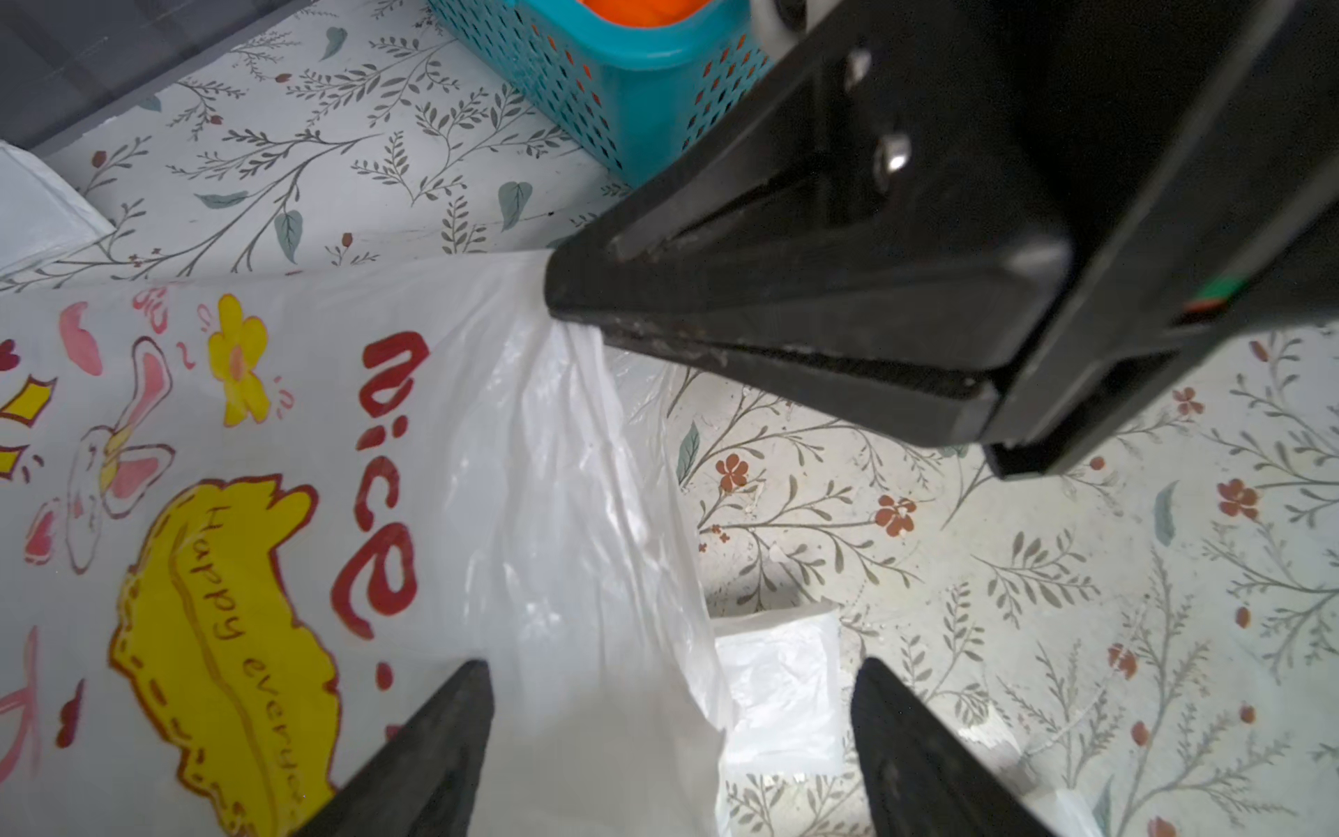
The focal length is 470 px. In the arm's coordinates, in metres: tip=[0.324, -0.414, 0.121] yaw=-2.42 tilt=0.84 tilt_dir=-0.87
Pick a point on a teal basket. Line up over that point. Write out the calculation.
Teal basket: at (634, 91)
Where the gripper would land: (664, 646)
Gap right in the image ≈ -0.011 m
Gap up in the image ≈ 0.183 m
Image right, in the arm's axes = (cos(yaw), sin(yaw)) = (cos(-2.42), sin(-2.42)) = (-0.751, -0.661)
Image up, in the arm's axes = (-sin(yaw), cos(yaw)) = (0.661, -0.751)
Move = gap right * image right + gap up * image up = -0.011 * (-0.751, -0.661) + 0.183 * (0.661, -0.751) = (0.129, -0.130) m
Goal = tip + move = (0.324, -0.414) + (0.129, -0.130) = (0.453, -0.544) m
Length of the move = sqrt(0.129^2 + (-0.130)^2) = 0.183 m
Lined up before the move (within 0.02 m)? 0.183 >= 0.02, so no
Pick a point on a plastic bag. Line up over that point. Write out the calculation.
Plastic bag: at (323, 489)
Where the gripper would land: (664, 646)
Gap right in the image ≈ -0.085 m
Gap up in the image ≈ 0.039 m
Image right, in the arm's axes = (cos(yaw), sin(yaw)) = (cos(-2.42), sin(-2.42)) = (-0.751, -0.661)
Image up, in the arm's axes = (-sin(yaw), cos(yaw)) = (0.661, -0.751)
Move = gap right * image right + gap up * image up = -0.085 * (-0.751, -0.661) + 0.039 * (0.661, -0.751) = (0.090, 0.027) m
Goal = tip + move = (0.324, -0.414) + (0.090, 0.027) = (0.414, -0.387) m
Length of the move = sqrt(0.090^2 + 0.027^2) = 0.094 m
Lined up before the move (within 0.02 m)? 0.094 >= 0.02, so no
